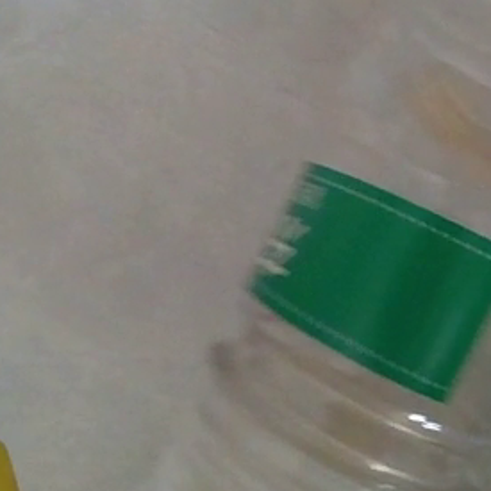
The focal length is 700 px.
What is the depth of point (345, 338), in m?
0.078
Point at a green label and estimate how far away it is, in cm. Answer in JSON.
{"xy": [388, 282], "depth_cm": 7.7}
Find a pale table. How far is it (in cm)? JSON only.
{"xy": [9, 225], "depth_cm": 15.0}
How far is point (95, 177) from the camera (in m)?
0.146
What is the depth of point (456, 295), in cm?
7.6
